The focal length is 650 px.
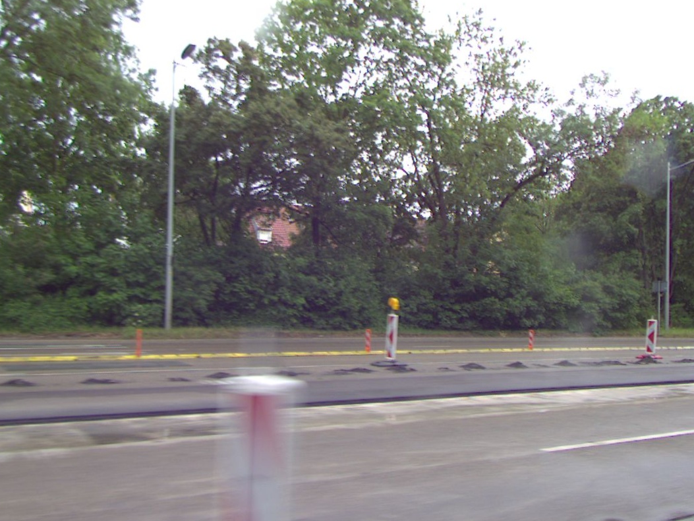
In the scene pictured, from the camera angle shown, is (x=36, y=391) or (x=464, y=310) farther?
(x=464, y=310)

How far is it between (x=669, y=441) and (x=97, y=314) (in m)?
20.4

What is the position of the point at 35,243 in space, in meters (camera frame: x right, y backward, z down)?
(-10.96, -22.30, -0.61)

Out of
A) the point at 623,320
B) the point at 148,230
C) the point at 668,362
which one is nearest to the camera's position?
the point at 668,362

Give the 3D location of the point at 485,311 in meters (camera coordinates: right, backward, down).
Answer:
(7.00, -33.36, 2.52)

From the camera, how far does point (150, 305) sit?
23646mm

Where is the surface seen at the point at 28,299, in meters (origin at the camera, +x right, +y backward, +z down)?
(-11.26, -22.23, 1.29)

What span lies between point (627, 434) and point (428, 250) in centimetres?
3112

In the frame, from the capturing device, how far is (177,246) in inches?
985

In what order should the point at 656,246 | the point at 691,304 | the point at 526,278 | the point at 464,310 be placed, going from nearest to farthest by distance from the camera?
the point at 464,310 < the point at 526,278 < the point at 656,246 < the point at 691,304

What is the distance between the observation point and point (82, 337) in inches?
813

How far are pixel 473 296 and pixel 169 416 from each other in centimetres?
2659

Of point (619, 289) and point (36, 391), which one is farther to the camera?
point (619, 289)

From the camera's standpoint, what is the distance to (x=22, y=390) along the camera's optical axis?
9377mm

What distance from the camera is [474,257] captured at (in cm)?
3224

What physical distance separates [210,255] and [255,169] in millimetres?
3949

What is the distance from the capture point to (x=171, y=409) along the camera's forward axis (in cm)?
871

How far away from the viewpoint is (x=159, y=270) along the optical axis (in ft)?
79.9

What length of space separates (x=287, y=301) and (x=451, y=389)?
16.9 m

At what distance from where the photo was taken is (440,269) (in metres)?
32.2

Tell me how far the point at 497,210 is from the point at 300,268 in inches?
420

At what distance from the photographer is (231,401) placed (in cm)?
937

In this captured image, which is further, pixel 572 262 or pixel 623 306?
pixel 572 262
